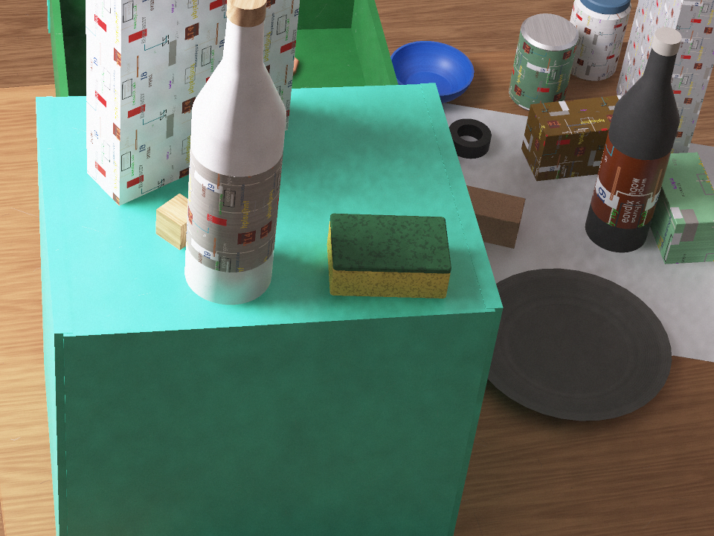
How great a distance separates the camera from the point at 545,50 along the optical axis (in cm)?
237.6

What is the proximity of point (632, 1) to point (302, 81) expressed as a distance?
76.76 inches

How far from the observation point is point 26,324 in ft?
6.922

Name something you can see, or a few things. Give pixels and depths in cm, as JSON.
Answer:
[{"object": "bottle", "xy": [235, 167], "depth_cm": 152.1}, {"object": "block", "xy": [173, 221], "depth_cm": 165.8}]

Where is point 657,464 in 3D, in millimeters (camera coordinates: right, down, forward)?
(326, 212, 2056)

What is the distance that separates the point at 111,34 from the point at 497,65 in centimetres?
101.2

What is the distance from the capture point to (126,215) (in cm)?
169.9

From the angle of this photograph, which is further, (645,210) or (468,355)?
(645,210)

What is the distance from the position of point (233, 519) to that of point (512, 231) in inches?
23.74

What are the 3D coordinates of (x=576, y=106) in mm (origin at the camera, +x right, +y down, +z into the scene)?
(272, -199, 2350)

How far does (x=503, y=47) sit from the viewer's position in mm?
3712

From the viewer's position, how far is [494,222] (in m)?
2.246

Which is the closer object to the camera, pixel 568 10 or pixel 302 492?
pixel 302 492

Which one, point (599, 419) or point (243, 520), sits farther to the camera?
point (599, 419)

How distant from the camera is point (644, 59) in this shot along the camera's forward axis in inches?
92.28

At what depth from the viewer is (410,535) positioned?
6.165ft

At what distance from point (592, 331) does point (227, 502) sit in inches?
22.54

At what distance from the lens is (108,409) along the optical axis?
166.6cm
